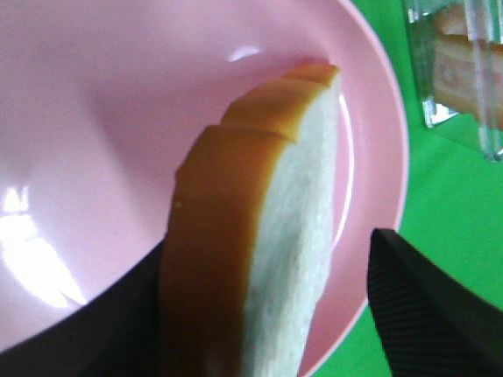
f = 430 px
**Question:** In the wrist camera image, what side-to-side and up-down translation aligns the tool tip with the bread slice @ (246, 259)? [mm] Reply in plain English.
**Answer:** That's 6 mm left and 26 mm up.

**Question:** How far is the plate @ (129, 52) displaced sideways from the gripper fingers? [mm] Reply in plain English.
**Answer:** Looks like 53 mm left.

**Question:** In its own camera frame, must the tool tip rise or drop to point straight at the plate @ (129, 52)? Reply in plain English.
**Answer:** Move up in the image.

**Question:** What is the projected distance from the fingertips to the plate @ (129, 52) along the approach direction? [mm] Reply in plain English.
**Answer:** 58 mm.

